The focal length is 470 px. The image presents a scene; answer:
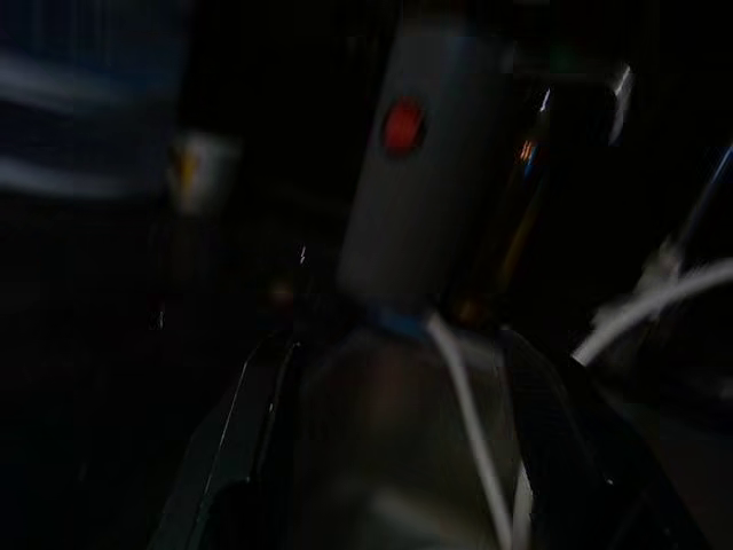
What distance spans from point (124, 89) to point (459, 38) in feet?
1.100

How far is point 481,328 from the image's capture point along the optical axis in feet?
1.533

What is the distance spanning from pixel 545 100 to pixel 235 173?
1.150 feet

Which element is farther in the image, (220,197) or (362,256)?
(220,197)

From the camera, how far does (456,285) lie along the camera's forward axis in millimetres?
467

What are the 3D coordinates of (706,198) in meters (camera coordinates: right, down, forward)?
(0.299, -0.061, 0.402)

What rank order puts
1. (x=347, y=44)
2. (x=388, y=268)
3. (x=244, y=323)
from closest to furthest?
(x=244, y=323), (x=388, y=268), (x=347, y=44)

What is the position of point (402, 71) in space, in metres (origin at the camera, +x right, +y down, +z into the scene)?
(0.030, -0.161, 0.378)

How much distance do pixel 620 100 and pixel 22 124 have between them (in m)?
0.500

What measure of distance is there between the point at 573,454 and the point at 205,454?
0.187 ft

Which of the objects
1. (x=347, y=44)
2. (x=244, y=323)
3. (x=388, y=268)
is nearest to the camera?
(x=244, y=323)

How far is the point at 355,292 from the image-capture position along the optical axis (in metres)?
0.441

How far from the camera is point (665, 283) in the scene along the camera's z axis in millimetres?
414

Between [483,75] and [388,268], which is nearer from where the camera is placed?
[483,75]

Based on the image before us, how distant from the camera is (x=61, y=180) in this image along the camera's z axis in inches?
17.90

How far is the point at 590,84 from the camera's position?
306mm

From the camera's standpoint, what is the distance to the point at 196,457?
6.7cm

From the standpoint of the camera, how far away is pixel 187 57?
0.534 metres

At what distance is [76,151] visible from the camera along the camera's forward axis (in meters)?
0.466

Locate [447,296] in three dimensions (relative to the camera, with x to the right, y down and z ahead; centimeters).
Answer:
(8.2, 2.8, 46.3)

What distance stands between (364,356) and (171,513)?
1.185ft

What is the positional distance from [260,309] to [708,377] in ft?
1.391

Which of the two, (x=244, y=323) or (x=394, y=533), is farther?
(x=394, y=533)
